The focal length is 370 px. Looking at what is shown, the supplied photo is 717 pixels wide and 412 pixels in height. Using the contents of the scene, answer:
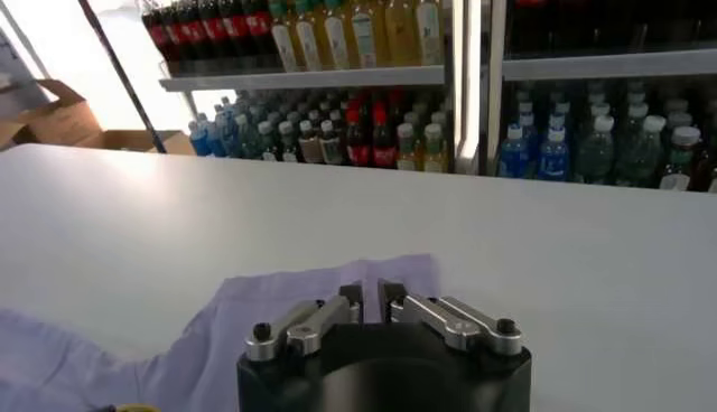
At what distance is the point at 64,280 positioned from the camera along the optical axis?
1.017 feet

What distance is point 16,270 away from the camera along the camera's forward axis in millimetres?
334

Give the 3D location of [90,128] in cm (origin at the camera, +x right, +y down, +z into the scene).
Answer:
(-174.1, -52.6, 235.3)

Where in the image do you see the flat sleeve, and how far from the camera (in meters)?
[325, 286], 0.254 meters

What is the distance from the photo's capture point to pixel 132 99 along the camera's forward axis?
1.10 metres

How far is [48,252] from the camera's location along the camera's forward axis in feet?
1.14

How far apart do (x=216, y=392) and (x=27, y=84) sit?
3293 mm

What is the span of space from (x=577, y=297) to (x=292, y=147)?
96.4 cm

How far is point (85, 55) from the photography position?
2163 mm

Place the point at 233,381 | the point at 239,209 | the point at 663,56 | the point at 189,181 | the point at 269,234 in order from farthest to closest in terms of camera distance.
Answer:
the point at 663,56 → the point at 189,181 → the point at 239,209 → the point at 269,234 → the point at 233,381

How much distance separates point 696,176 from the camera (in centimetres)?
73.1

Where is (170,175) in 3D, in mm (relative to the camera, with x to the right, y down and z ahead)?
(-223, -41, 430)

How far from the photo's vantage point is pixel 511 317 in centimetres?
21.0

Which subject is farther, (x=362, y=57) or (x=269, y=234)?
(x=362, y=57)

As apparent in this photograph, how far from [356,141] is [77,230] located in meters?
0.69

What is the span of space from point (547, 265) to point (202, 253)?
0.26 meters

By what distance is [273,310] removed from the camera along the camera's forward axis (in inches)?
9.66

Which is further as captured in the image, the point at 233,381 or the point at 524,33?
the point at 524,33
